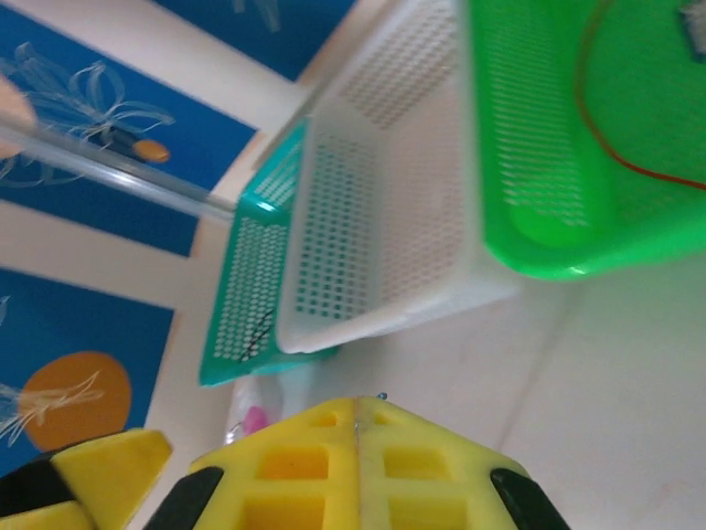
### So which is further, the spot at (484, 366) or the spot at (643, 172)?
Of the spot at (484, 366) and the spot at (643, 172), the more remote from the camera is the spot at (484, 366).

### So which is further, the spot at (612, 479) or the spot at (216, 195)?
Of the spot at (612, 479) and the spot at (216, 195), the more remote from the camera is the spot at (216, 195).

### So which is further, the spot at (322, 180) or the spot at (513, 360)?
Of the spot at (322, 180) and the spot at (513, 360), the more remote from the camera is the spot at (322, 180).

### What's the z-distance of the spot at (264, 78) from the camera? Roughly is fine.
The estimated depth of the spot at (264, 78) from the camera is 619 mm.

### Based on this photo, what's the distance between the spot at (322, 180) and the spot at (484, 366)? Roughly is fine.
A string stretched from the spot at (322, 180) to the spot at (484, 366) would measure 299 mm.

